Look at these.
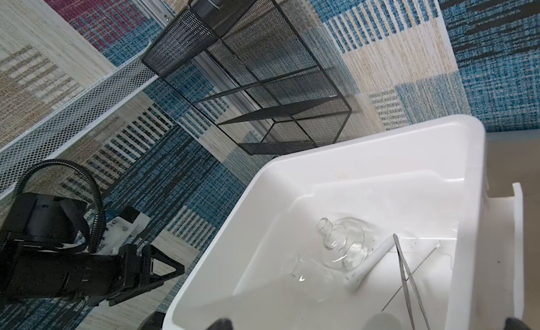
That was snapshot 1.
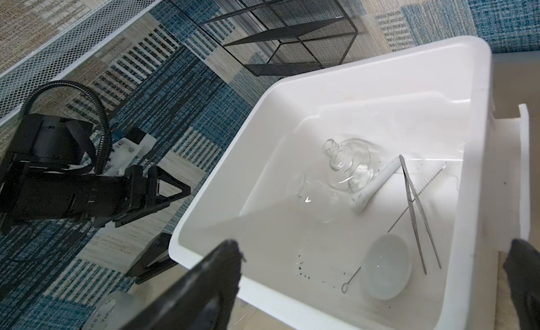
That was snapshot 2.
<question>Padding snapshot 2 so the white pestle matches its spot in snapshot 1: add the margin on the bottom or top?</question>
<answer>Top.</answer>
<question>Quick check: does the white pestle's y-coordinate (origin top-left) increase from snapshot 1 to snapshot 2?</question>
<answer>No.</answer>
